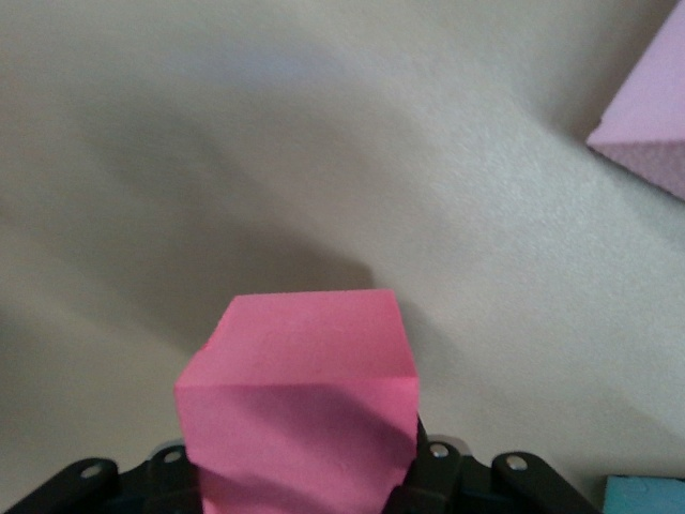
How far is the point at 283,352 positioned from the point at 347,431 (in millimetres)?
26

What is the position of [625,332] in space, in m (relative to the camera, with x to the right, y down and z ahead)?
(0.118, 0.031, 0.173)

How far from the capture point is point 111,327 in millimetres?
196

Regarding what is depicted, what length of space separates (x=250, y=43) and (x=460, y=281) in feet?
0.410

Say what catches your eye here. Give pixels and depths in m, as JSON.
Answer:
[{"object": "red block", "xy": [300, 402], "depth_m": 0.098}]

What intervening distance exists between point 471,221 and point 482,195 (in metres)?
0.011

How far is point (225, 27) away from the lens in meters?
0.155

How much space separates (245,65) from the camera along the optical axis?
0.518 feet

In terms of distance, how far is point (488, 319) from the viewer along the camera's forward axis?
0.581 ft

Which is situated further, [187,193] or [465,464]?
[187,193]

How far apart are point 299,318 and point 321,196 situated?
0.059m

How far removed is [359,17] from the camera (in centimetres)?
15.0

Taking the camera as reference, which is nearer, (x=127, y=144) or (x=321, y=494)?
(x=321, y=494)

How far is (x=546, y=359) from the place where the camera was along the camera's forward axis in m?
0.179

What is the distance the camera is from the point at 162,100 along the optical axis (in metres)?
0.164

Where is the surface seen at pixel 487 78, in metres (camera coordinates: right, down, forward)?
(0.052, -0.066, 0.151)

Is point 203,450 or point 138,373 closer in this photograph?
point 203,450

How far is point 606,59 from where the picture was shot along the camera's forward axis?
0.146m
